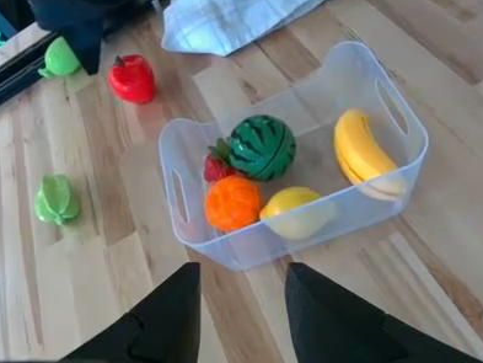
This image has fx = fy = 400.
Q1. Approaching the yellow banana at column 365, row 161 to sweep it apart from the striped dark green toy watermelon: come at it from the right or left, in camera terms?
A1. Left

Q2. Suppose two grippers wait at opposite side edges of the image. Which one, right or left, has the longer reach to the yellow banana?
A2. Left

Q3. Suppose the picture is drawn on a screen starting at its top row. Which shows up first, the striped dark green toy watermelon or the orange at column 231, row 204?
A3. The striped dark green toy watermelon

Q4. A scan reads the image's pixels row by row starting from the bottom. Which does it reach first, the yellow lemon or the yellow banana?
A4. The yellow lemon

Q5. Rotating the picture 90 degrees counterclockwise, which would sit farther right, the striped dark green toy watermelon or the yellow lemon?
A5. The yellow lemon

